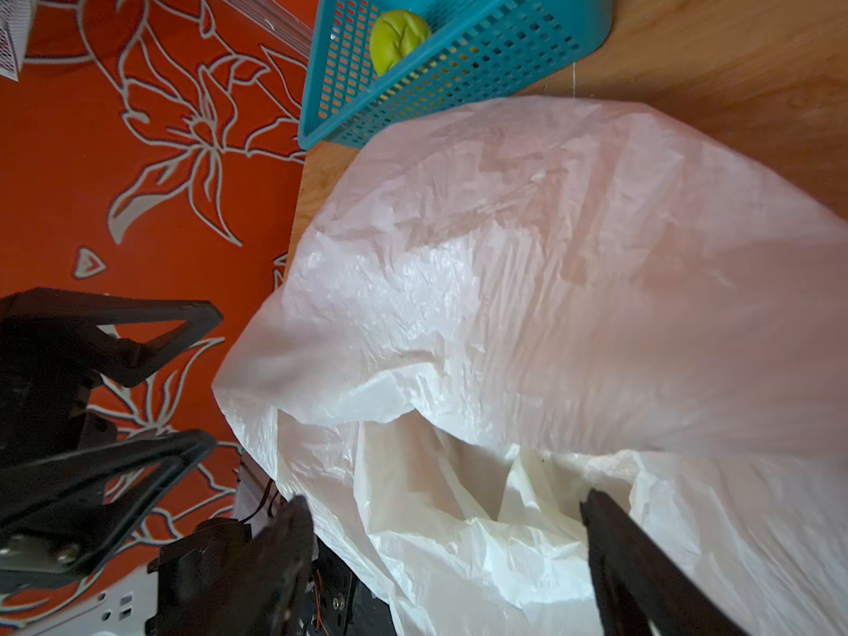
| TCP to the plastic bag @ (x=558, y=281) along tool axis | 6.1 cm |
| measured fingertip distance to the yellow-green fruit | 44.1 cm |
| left/right shift for the plastic bag @ (x=558, y=281) | 4.2 cm to the right |
| Own-frame vertical fingertip shift toward the plastic bag @ (x=558, y=281) | up |
